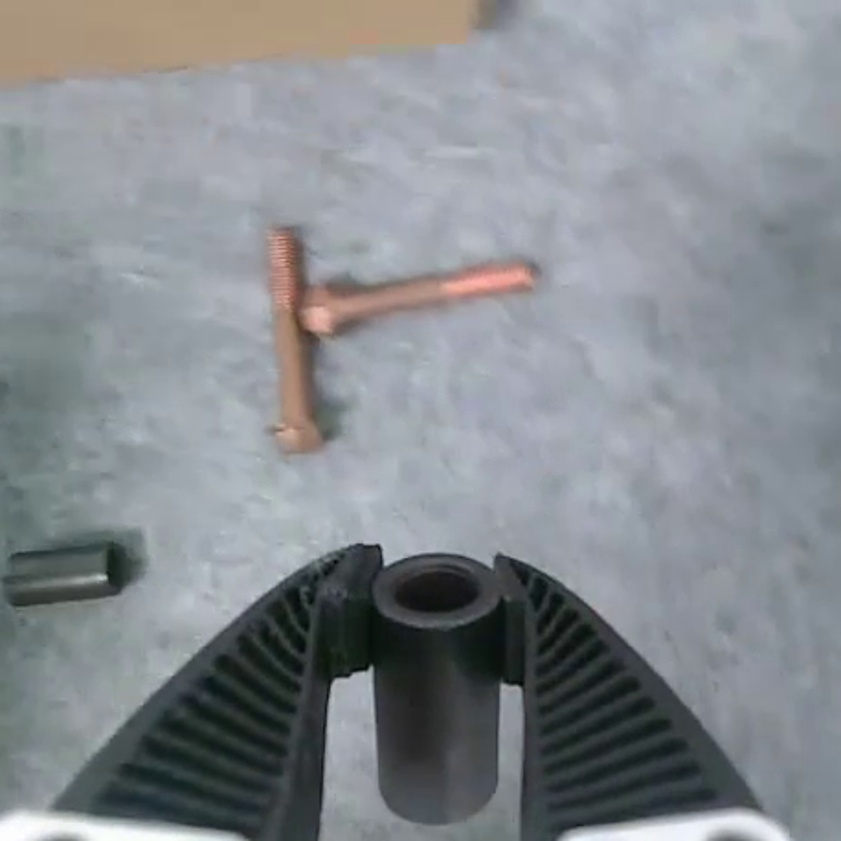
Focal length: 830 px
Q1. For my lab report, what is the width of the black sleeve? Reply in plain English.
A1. 1.9cm

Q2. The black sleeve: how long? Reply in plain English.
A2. 4.2cm, roughly.

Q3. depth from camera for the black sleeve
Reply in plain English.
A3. 12.3cm from the camera.

